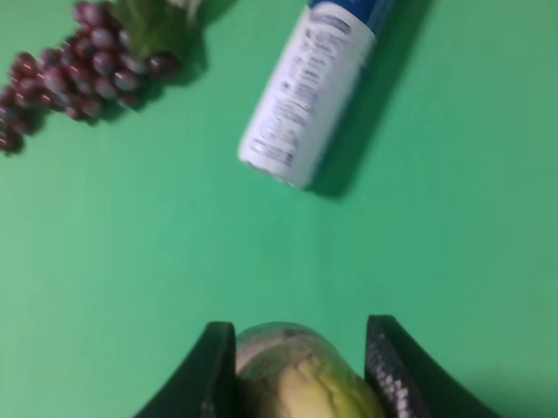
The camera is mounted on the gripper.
Along the camera's viewing axis, how much farther is the point at (123,146) than the point at (488,278)? (in mm) No need to be exact. Answer: 174 mm
Along the camera's viewing axis, how much farther is the point at (50,100) than the point at (493,200)? (in mm) No need to be exact. Answer: 186 mm
If you stretched a string from the point at (462,85) straight to the point at (50,100), how long would it be? (in mm) No need to be exact. Answer: 343 mm
